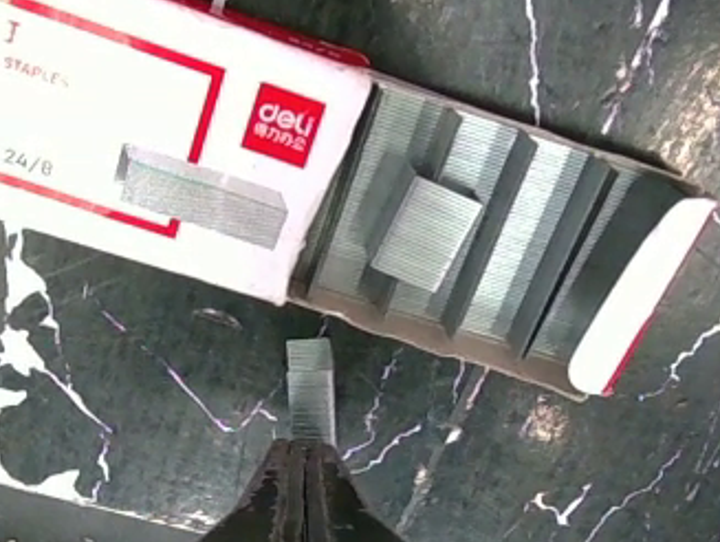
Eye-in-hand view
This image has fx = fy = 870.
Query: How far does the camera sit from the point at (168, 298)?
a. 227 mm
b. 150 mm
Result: b
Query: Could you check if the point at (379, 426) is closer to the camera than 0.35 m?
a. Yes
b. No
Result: a
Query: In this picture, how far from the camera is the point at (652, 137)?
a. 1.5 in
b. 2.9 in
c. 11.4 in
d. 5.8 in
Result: d
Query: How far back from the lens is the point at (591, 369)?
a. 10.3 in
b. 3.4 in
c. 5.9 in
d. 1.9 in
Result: c
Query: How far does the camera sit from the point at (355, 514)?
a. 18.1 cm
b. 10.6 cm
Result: b
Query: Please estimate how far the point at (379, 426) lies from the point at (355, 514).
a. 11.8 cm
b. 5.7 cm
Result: b
